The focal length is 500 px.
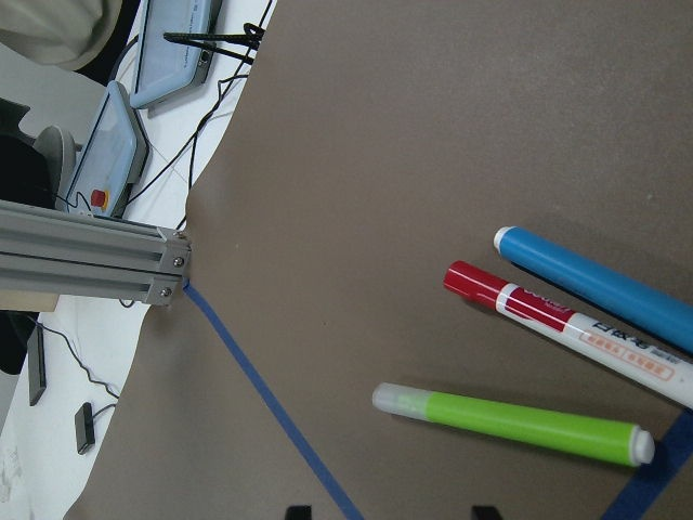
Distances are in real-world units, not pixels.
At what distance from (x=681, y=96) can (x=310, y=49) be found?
0.856ft

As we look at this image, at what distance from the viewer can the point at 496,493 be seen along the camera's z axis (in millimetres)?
232

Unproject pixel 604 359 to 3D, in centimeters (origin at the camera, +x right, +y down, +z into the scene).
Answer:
(10.2, 4.0, 19.8)

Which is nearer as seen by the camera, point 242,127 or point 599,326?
point 599,326

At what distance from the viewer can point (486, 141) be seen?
0.859 ft

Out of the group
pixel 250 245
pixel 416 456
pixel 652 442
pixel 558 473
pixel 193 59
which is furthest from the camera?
pixel 193 59

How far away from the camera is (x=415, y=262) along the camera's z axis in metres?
0.283

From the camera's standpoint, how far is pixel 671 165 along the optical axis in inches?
7.87

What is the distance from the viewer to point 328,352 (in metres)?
0.321

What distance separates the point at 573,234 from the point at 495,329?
58 mm

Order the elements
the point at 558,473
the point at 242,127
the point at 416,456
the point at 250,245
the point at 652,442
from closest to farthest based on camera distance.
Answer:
the point at 652,442 → the point at 558,473 → the point at 416,456 → the point at 250,245 → the point at 242,127

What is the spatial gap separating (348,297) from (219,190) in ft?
0.630

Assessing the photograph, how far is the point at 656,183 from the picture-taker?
0.665 ft

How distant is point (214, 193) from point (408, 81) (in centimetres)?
21.8

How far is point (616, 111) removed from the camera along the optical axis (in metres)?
0.218

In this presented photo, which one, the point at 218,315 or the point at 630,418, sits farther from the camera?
the point at 218,315

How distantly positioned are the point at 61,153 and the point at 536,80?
140.3cm

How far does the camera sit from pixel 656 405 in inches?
7.58

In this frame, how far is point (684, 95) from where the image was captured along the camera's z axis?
20.0 centimetres

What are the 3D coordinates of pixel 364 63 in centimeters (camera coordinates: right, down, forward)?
(1.2, -13.1, 33.6)

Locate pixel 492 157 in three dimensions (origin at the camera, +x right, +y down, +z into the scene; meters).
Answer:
(0.075, -0.052, 0.258)

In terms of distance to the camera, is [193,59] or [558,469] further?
[193,59]

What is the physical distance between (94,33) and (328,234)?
1105 millimetres
